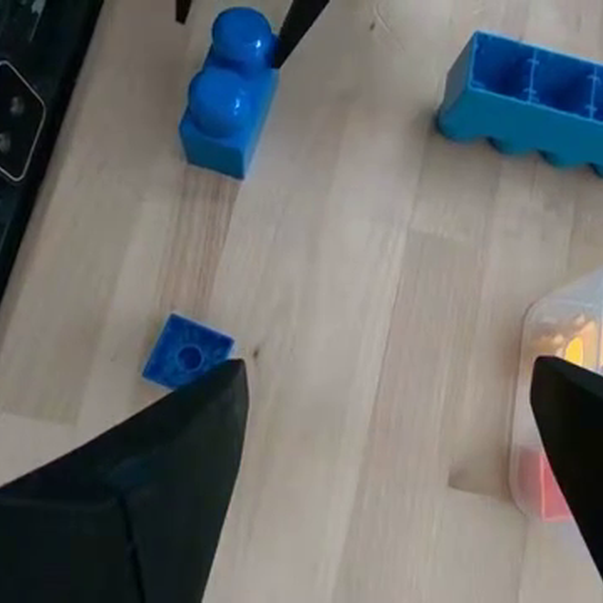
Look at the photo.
How should I move, left or right, to get my gripper in line with the long blue bar? Reply in plain English.
Right.
Quick check: fingertips to the long blue bar, along the approach axis, how far? Use cm. Reply in plain English.
18.9 cm forward.
